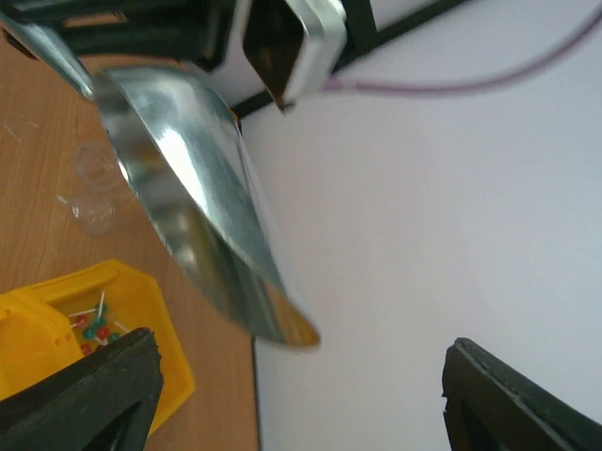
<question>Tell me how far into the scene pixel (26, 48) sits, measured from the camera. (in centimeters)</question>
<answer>About 13.9 cm from the camera.</answer>
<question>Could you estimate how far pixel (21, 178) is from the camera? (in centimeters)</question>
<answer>Roughly 39.9 cm from the viewpoint.</answer>
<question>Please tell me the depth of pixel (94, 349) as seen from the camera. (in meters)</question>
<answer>I'd estimate 0.407 m.</answer>
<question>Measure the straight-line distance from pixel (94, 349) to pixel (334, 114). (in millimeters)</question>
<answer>Somewhere around 651 mm.</answer>
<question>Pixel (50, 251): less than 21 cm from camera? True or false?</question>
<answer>False.</answer>
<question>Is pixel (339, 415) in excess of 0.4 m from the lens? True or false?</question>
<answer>True.</answer>
